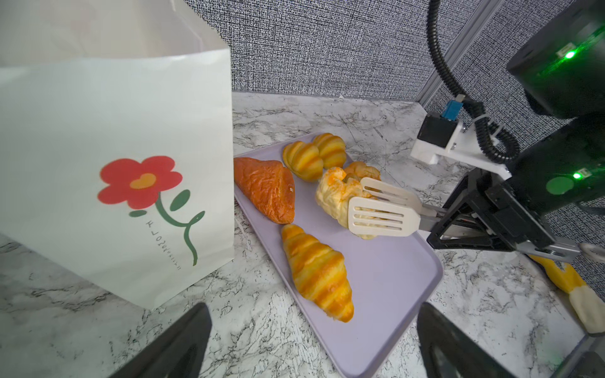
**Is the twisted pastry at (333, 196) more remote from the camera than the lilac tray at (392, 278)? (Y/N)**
N.

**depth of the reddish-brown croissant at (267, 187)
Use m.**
0.336m.

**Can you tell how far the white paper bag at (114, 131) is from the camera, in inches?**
3.6in.

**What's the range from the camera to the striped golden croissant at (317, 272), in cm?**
28.3cm.

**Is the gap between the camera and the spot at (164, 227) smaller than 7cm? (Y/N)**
N.

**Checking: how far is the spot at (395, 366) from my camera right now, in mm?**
291mm.

